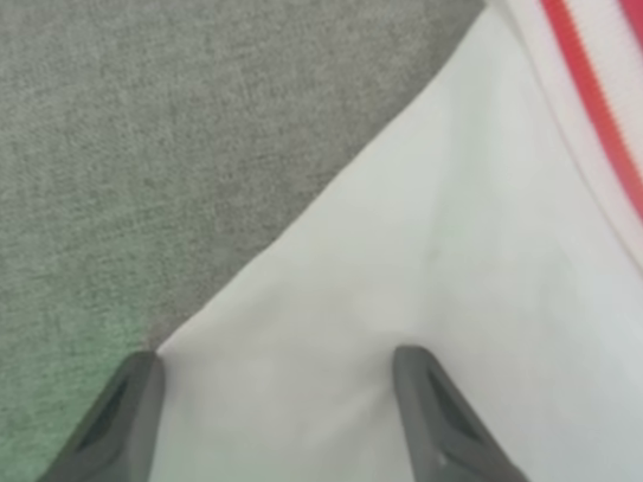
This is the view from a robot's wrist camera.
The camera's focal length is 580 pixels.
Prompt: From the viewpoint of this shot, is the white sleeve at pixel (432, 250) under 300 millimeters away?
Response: yes

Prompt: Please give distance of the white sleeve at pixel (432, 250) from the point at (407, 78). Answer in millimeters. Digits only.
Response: 38

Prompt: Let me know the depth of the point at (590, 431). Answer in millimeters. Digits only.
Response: 112

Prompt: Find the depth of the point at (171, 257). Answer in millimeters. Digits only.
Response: 123

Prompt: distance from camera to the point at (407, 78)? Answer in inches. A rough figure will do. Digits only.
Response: 5

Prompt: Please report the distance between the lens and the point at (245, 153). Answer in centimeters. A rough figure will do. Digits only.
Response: 13

